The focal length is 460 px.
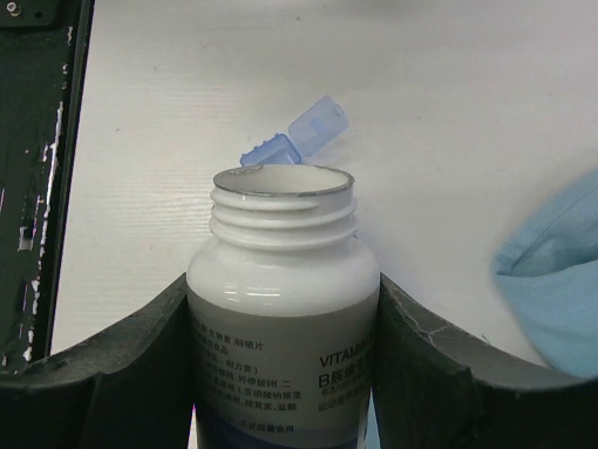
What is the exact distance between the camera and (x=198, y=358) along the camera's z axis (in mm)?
113

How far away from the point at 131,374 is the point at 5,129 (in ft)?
1.195

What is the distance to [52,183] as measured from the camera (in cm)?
35.0

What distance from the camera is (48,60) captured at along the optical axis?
371 millimetres

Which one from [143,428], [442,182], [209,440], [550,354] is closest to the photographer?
[143,428]

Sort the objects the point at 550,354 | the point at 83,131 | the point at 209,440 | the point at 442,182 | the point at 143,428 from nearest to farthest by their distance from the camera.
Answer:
1. the point at 143,428
2. the point at 209,440
3. the point at 550,354
4. the point at 442,182
5. the point at 83,131

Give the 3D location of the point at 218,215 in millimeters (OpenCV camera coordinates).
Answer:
(-18, -2, 103)

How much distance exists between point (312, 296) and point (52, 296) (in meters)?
0.301

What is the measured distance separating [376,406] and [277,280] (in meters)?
0.054

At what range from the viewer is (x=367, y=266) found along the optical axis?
0.357 ft

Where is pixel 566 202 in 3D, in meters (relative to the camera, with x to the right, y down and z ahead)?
(0.172, -0.014, 0.295)

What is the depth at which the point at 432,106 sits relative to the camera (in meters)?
0.348

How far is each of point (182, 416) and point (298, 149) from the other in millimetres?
237

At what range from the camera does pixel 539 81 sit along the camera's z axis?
34.8 centimetres

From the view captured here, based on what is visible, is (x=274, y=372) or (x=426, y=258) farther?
(x=426, y=258)

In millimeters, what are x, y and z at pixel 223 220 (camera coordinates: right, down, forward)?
(-17, -1, 101)

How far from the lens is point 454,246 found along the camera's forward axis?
1.064 ft

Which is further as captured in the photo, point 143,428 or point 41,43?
point 41,43

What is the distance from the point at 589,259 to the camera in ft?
0.984

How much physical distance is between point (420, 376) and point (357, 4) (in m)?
0.353

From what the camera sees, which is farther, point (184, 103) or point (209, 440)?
point (184, 103)

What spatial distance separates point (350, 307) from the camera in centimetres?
10.2

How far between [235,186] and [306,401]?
5.1 cm
